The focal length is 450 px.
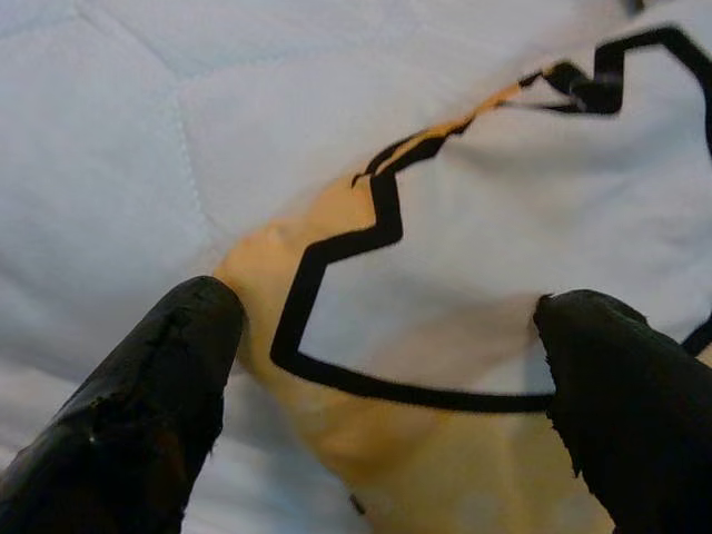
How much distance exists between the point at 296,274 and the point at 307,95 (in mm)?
53

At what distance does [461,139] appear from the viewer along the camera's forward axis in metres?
0.104

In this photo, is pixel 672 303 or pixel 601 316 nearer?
pixel 601 316

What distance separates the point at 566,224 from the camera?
0.351ft

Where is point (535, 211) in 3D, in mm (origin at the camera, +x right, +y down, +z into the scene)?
(43, -12, 106)

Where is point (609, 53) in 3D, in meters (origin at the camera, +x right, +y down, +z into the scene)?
(0.061, -0.050, 0.106)

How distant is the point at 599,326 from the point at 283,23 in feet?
0.372

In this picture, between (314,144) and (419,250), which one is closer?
(419,250)

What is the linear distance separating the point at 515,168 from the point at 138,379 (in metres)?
0.088

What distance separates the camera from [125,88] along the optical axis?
0.116 metres

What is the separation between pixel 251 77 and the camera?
122 millimetres

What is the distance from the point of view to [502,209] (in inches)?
4.12

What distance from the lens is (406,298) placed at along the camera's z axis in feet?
0.340

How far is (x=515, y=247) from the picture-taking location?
0.345 feet

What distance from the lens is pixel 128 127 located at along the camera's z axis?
0.377ft

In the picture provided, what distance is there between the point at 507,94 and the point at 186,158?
0.275 feet

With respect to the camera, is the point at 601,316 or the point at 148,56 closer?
the point at 601,316

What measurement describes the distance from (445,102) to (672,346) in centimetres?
8.7

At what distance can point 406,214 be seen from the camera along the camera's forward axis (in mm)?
103

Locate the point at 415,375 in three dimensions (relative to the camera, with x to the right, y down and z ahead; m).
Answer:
(0.014, 0.026, 0.104)
